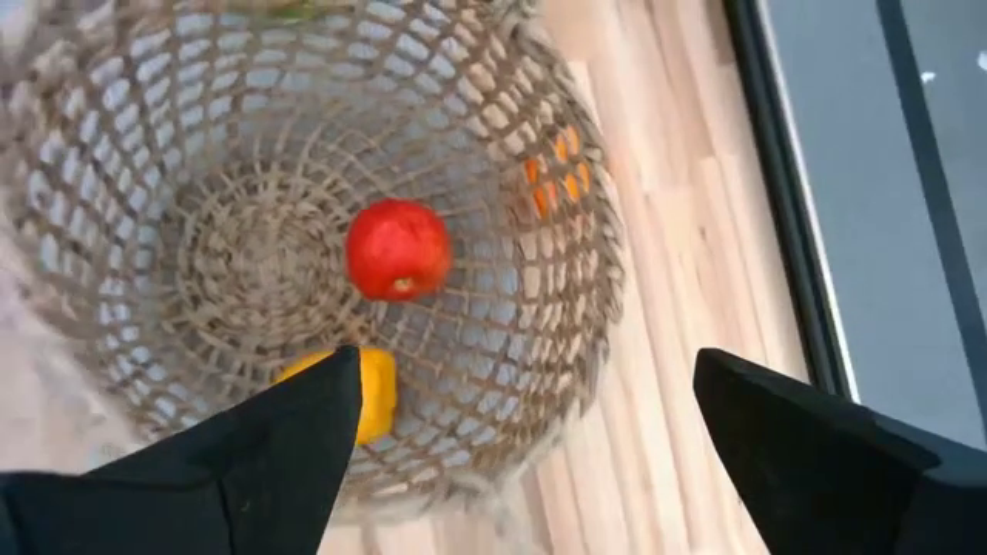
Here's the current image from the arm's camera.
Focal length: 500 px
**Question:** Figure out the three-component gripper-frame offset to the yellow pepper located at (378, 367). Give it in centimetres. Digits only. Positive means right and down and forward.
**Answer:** -9.1, +13.1, +22.0

